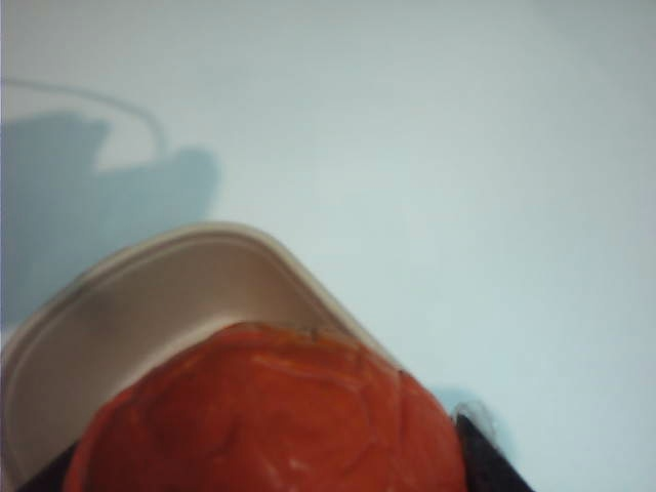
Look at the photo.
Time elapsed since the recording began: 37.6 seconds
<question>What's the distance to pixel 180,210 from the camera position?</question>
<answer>0.261 meters</answer>
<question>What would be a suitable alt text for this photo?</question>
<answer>A shiny red object up close, in front of a rounded container on a pale surface.</answer>
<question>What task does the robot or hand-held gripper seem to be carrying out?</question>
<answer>It seems to be moving a red object into or out of a container.</answer>
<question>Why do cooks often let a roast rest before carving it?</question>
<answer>Resting helps the meat hold on to its juices when it is cut.</answer>
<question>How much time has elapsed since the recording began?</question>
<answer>37.6 seconds</answer>
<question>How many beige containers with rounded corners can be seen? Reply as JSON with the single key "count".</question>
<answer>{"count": 1}</answer>
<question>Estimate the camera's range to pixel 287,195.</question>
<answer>0.265 meters</answer>
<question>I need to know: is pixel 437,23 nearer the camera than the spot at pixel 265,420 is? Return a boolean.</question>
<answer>False</answer>
